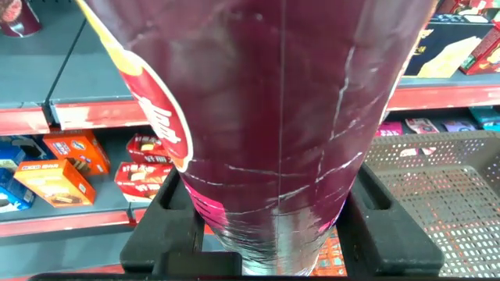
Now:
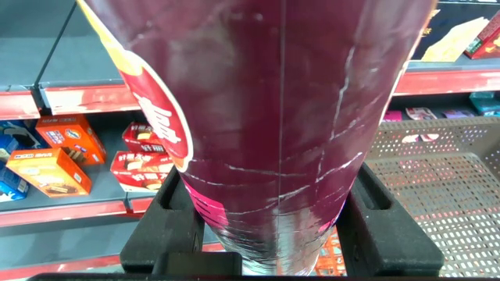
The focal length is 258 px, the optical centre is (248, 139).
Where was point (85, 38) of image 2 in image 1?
[93, 56]
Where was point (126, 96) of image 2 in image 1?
[131, 111]
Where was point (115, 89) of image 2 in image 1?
[121, 105]
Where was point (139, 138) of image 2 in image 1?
[143, 149]
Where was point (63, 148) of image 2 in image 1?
[69, 159]
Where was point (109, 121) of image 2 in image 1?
[114, 132]
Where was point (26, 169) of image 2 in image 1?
[33, 180]
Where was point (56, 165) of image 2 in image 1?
[62, 175]
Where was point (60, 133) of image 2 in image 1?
[66, 144]
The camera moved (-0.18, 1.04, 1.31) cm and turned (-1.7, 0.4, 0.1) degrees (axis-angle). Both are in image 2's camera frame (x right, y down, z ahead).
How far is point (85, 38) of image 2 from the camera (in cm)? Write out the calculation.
Same point in image 1: (93, 56)
Lens distortion: small
With the camera's turn undone = (93, 56) rotated by (1.7, -0.4, -0.1) degrees = (89, 47)
Shift in y = 47 − 38 = 9 px, too small to triangulate
Depth by eye ≈ 41.7 cm
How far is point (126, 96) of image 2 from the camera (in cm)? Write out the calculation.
Same point in image 1: (131, 111)
Lens distortion: small
With the camera's turn undone = (131, 111) rotated by (1.7, -0.4, -0.1) degrees = (128, 103)
Shift in y = 103 − 96 = 7 px, too small to triangulate
Depth by eye ≈ 37.7 cm
